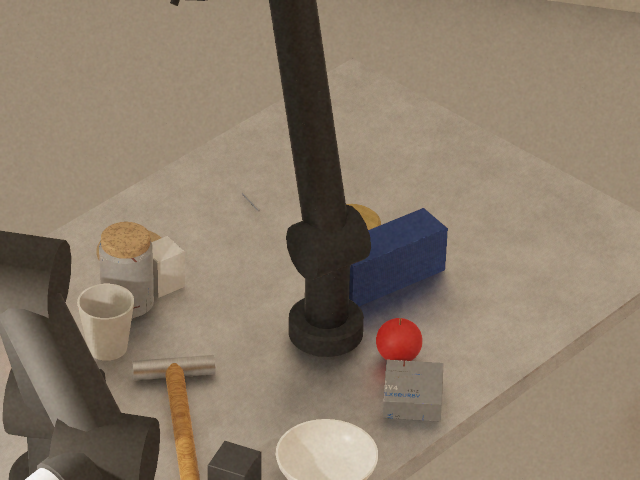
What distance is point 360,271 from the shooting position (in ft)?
11.67

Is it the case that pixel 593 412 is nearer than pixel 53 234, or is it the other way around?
pixel 53 234

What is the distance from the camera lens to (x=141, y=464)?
2874 mm

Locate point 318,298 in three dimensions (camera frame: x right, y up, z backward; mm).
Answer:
(-2, -79, -3471)

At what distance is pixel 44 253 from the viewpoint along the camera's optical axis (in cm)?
287.6

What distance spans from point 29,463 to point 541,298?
2.632 ft

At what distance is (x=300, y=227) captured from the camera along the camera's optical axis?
3.41 m

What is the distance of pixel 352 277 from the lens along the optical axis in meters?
3.56

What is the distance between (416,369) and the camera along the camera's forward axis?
3.44m

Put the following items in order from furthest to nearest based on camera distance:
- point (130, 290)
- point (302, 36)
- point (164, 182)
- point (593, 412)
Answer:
point (593, 412) → point (164, 182) → point (130, 290) → point (302, 36)

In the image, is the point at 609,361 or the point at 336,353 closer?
the point at 336,353

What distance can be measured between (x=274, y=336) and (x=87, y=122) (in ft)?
6.49

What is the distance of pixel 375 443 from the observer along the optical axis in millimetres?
3372

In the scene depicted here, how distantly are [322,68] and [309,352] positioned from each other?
41.4 cm

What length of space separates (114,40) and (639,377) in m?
1.53

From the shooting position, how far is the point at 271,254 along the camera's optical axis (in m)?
3.69

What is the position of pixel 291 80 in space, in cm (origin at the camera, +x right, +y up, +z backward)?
(-3.7, 20.6, -332.6)
